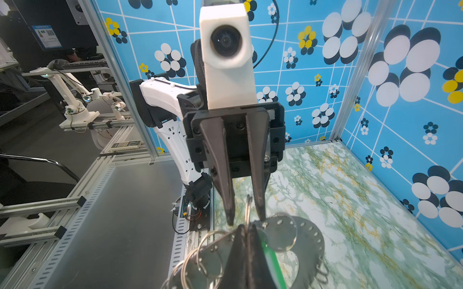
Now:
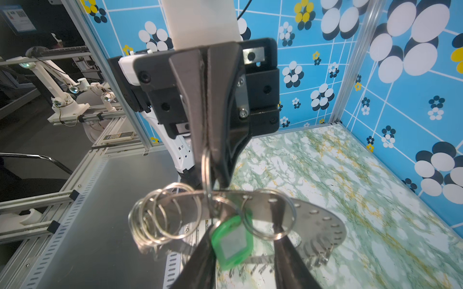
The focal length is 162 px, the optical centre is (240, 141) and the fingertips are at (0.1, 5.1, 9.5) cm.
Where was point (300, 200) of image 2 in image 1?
[301, 218]
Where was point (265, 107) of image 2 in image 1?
[275, 152]
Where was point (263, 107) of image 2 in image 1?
[274, 152]
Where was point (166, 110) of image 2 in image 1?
[199, 152]
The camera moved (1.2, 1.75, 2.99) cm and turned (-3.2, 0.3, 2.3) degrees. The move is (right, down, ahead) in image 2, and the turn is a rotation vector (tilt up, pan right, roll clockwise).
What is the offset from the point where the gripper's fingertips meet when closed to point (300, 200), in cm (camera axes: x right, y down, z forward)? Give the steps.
Match in image 1: (301, 218)
Lens distortion: small, but non-square pixels can throw off triangulation
Depth ≈ 8.8 cm
Right of the camera ≈ 3.2 cm
Down from the camera ≈ 3.0 cm
Offset = (right, down, depth) - fingertips = (3.2, 3.0, 8.8) - (0.1, 5.1, 9.5) = (3.1, -2.1, -0.7) cm
Would closing now pinch that exact spot? no
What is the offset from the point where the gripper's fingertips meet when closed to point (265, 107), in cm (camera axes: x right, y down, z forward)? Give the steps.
Match in image 1: (275, 152)
Lens distortion: small, but non-square pixels can throw off triangulation
Depth ≈ 13.5 cm
Right of the camera ≈ 2.0 cm
Down from the camera ≈ -2.7 cm
Offset = (right, down, depth) - fingertips = (2.0, -2.7, 13.5) - (0.1, 5.1, 9.5) = (1.9, -7.8, 4.0) cm
Would closing now pinch that exact spot? no
